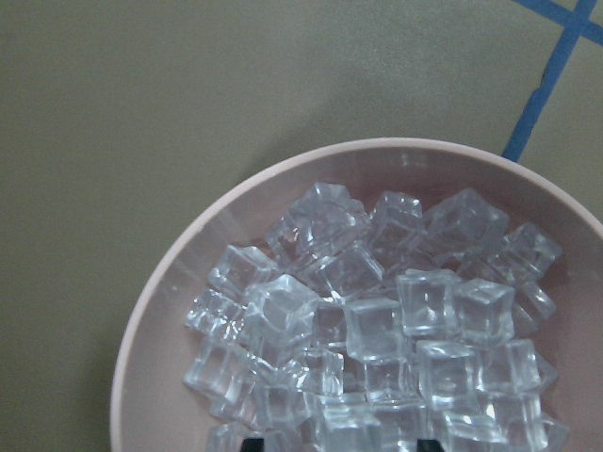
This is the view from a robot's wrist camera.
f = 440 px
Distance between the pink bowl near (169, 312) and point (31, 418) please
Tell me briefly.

roughly 14.7 cm

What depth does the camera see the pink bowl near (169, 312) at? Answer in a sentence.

It's roughly 17.4 cm from the lens.

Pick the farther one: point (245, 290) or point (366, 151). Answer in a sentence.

That's point (245, 290).

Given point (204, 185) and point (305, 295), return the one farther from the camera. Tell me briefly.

point (204, 185)

